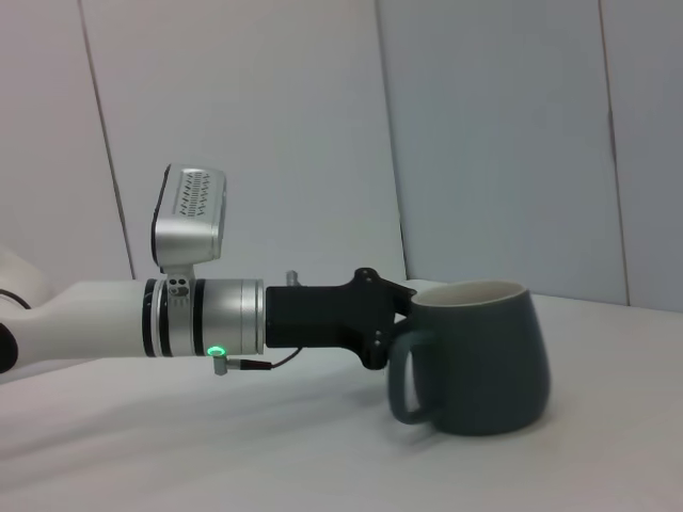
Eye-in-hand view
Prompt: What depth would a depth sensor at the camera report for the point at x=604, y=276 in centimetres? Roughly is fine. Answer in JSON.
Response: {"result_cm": 71}

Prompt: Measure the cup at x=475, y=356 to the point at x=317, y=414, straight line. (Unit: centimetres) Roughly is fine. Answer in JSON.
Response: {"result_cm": 15}

